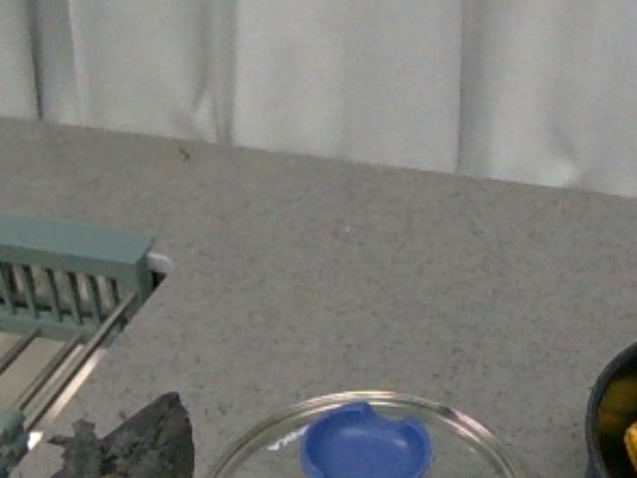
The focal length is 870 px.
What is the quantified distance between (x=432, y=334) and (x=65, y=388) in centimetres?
24.2

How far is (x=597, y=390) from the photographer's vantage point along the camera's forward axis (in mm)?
381

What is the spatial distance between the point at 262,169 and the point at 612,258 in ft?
0.991

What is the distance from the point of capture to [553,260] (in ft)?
2.029

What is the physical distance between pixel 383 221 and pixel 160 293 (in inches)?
6.89

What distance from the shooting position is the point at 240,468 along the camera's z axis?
45.9 cm

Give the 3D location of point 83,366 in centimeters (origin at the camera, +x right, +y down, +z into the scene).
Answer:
(-15.8, 8.8, 62.2)

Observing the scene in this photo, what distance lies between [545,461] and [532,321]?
127 mm

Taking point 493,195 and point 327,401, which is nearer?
point 327,401

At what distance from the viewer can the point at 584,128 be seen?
2.218 ft

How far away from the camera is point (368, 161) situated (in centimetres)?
75.3

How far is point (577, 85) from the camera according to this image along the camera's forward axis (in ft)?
2.173

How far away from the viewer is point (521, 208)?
0.683 metres

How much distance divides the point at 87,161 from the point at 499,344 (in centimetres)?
40.8

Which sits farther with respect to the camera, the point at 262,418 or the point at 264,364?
the point at 264,364

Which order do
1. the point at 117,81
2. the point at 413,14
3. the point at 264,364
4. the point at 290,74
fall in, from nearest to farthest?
1. the point at 264,364
2. the point at 413,14
3. the point at 290,74
4. the point at 117,81

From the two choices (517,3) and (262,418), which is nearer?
(262,418)

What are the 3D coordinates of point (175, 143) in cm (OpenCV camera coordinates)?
(-12.2, -8.3, 79.7)

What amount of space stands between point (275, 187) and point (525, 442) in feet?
1.095

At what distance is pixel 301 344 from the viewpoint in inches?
21.65

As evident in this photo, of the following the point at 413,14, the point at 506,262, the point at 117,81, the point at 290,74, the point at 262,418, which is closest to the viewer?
the point at 262,418

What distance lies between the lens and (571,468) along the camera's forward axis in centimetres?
44.8

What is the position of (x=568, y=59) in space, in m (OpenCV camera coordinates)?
(0.195, -0.140, 0.655)
